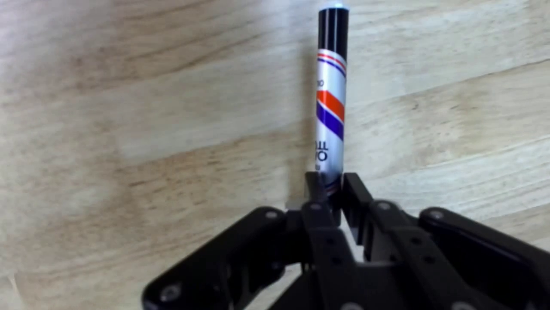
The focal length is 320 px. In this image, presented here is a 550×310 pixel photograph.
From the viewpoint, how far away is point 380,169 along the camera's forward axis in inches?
8.68

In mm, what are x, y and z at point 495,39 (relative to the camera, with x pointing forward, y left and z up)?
(209, -145, 78)

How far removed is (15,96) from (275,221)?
0.195m

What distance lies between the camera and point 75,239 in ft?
0.711

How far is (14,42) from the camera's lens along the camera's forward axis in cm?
19.4

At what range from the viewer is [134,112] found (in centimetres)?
20.5

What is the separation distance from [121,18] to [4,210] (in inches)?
5.88

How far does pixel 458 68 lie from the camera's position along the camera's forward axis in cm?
21.1

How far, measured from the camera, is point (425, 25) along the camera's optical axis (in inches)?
8.08

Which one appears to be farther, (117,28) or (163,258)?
(163,258)

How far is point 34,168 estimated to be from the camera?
0.208 metres

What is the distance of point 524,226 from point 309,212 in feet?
0.671

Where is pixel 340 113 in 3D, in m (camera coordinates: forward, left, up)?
(0.164, -0.033, 0.022)

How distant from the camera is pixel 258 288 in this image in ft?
0.378

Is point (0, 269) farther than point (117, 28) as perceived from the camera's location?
Yes

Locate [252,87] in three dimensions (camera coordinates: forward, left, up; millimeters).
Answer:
(206, 16, 45)

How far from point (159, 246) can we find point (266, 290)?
0.083 meters

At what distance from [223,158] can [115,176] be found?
2.88 inches

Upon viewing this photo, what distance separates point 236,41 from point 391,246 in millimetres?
156

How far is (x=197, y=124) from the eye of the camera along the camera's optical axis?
0.684ft
